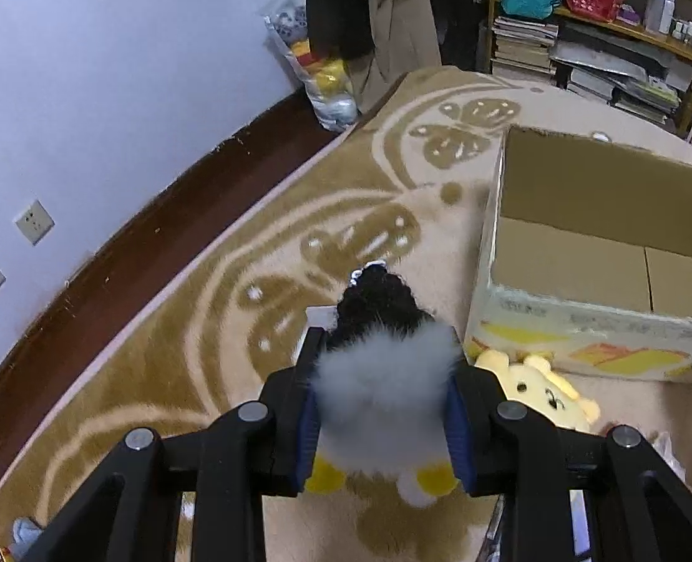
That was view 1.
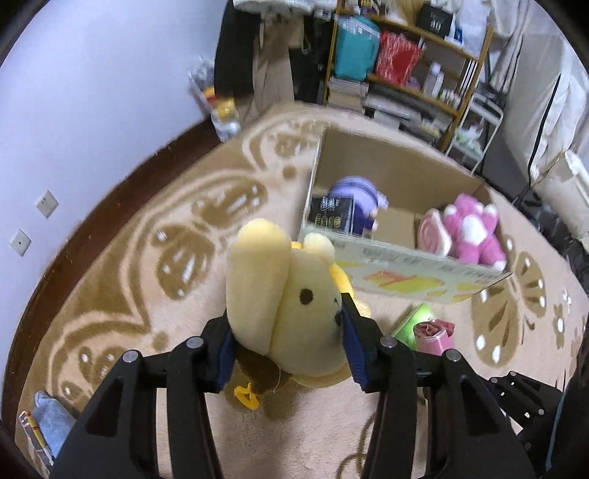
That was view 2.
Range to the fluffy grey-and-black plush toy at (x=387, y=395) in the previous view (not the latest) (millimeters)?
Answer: 96 millimeters.
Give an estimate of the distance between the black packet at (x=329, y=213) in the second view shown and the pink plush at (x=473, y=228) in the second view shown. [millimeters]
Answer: 177 millimeters.
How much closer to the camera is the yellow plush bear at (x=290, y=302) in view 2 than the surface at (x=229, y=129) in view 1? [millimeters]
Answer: 1036 millimeters.
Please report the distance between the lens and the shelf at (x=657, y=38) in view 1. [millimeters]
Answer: 646 millimeters.
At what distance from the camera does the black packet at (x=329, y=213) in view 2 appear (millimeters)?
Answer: 219 millimeters.
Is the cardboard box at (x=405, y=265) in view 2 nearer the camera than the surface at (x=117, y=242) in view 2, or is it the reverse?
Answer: The cardboard box at (x=405, y=265) in view 2.
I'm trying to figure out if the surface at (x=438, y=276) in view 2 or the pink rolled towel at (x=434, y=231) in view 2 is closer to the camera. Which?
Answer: The surface at (x=438, y=276) in view 2.
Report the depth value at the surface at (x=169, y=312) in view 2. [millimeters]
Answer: 229 millimeters.
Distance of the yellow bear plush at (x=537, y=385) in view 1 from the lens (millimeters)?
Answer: 216 millimeters.
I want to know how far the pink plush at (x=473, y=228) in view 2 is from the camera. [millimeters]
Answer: 202 millimeters.
